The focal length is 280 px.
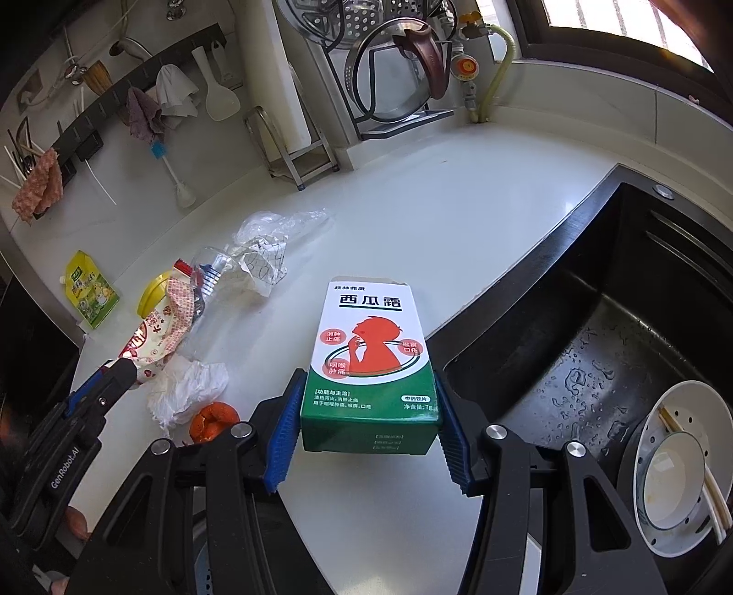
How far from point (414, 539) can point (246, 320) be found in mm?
221

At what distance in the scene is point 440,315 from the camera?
0.597 ft

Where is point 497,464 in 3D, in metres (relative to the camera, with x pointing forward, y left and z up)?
(0.063, -0.035, -0.041)

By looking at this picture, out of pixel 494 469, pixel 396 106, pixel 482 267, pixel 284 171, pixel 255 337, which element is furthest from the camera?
pixel 284 171

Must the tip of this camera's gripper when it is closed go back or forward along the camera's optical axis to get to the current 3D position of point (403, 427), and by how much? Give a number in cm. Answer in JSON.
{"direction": "back", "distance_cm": 3.6}

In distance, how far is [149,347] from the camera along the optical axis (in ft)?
0.512

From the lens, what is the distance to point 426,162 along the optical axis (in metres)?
0.360

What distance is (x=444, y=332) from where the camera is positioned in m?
0.172

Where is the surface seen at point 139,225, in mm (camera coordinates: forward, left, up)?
(464, 524, 200)

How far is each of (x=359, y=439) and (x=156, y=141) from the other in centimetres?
65.5

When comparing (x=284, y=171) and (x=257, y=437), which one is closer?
(x=257, y=437)

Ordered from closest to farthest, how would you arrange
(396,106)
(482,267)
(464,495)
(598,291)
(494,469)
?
(494,469) < (464,495) < (482,267) < (598,291) < (396,106)

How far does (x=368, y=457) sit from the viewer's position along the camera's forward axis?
0.135 m

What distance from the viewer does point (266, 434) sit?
77mm

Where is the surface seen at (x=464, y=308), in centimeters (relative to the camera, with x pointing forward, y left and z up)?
(17.9, -6.4, 0.2)

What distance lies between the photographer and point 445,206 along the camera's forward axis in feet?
0.876

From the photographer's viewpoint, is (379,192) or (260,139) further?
(260,139)

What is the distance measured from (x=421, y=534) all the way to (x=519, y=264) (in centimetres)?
18.7

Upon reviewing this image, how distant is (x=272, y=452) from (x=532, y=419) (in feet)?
1.058

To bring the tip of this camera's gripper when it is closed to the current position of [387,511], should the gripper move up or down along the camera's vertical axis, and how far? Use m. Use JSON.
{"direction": "down", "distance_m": 0.060}

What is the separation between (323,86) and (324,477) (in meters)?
0.475

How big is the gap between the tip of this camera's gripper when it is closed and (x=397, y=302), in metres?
0.049

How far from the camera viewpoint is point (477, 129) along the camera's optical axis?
42.2 centimetres

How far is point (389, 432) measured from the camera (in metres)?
0.095

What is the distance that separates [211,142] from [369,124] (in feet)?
1.183

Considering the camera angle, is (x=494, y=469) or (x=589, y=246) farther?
(x=589, y=246)

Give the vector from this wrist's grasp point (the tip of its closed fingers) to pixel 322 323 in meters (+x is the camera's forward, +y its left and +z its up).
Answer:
(0.002, 0.022, 0.031)
